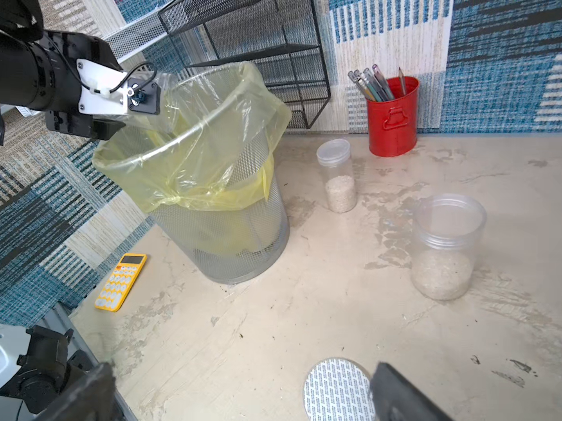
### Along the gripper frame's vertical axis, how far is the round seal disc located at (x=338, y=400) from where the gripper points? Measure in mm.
Down 225 millimetres

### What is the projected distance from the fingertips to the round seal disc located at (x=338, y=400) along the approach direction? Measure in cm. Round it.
14 centimetres

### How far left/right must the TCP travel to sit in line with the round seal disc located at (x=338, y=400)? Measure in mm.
Right 113 millimetres

